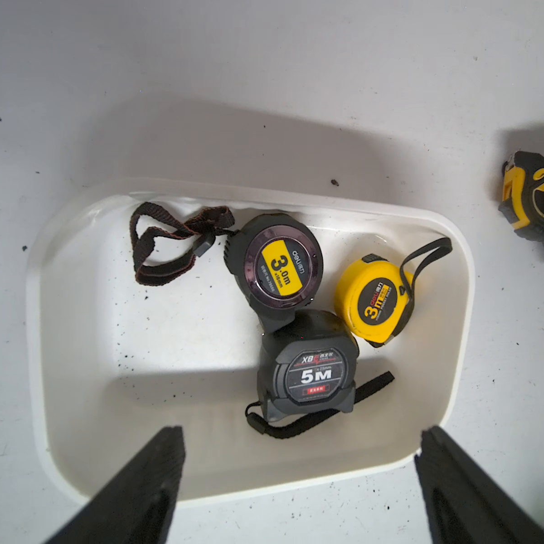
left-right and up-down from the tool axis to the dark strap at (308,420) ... Right: 0.2 in and down: 4.2 in.
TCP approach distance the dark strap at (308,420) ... 3.5 in.
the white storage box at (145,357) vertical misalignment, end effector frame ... Down: 2.4 in.
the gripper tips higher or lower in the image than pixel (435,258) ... Lower.
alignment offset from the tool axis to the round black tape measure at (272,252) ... Left: 0.7 in and up: 0.4 in.
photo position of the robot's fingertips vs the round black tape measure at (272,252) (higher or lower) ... Lower.
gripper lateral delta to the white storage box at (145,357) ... Left: 4.3 in.
